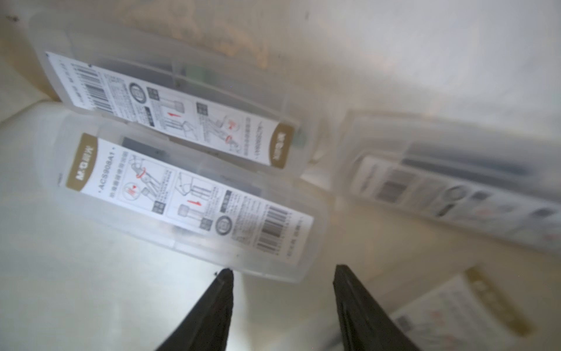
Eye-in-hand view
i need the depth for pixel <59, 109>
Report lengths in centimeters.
10.3 centimeters, roughly.
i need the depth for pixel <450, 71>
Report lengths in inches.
Around 3.8 inches.
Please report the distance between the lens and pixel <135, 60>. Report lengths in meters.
0.094 meters.
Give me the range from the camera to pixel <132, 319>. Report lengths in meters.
It's roughly 0.113 meters from the lens.
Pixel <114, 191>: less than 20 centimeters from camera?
Yep
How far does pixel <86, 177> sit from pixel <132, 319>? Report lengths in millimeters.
79 millimeters or so.
